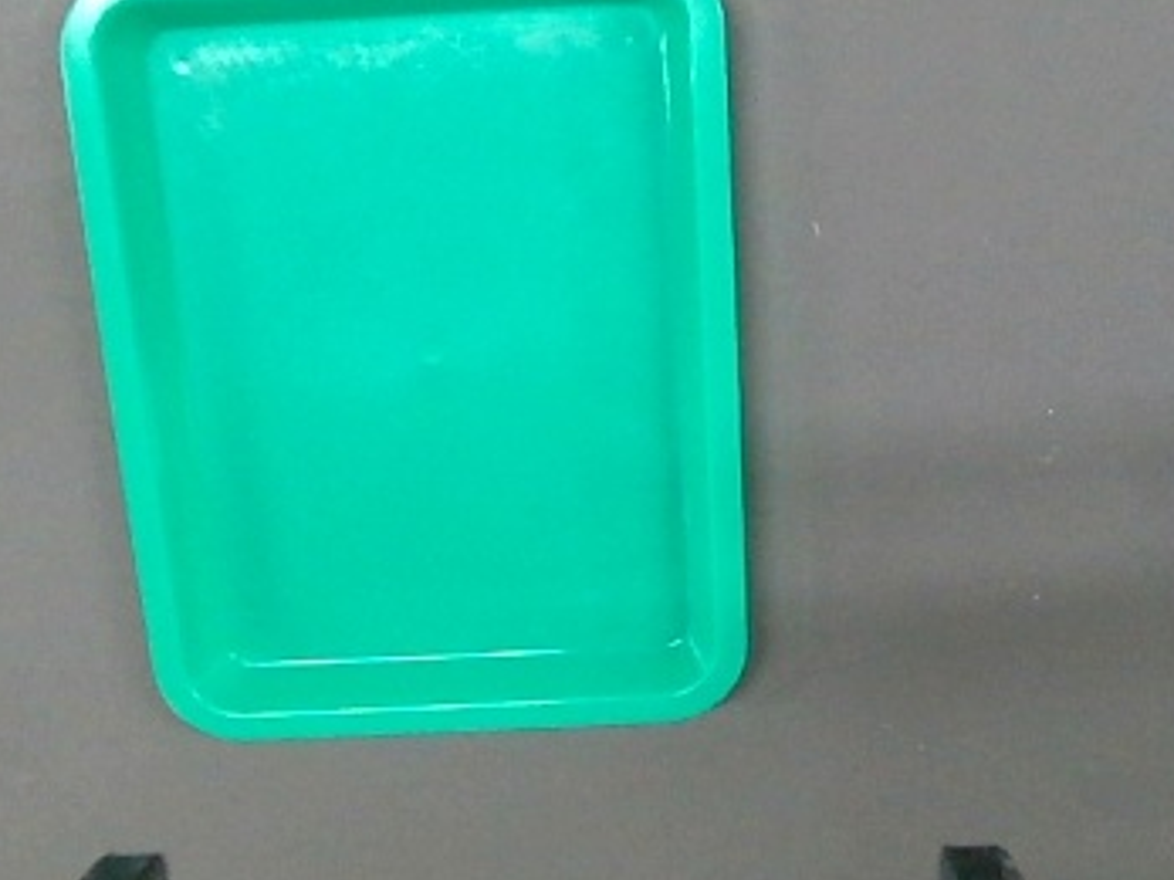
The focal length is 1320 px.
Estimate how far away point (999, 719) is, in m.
0.61
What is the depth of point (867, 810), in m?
0.63
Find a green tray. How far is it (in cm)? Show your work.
Location: (411, 191)
Edges: (106, 358), (731, 323)
Size in the image = sqrt((731 - 106)^2 + (358 - 323)^2) = 626 px
True size ≈ 26.0 cm
Depth = focal length * true size / size in the image = 1320 * 26.0 / 626 = 54.8 cm
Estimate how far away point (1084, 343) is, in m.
0.57
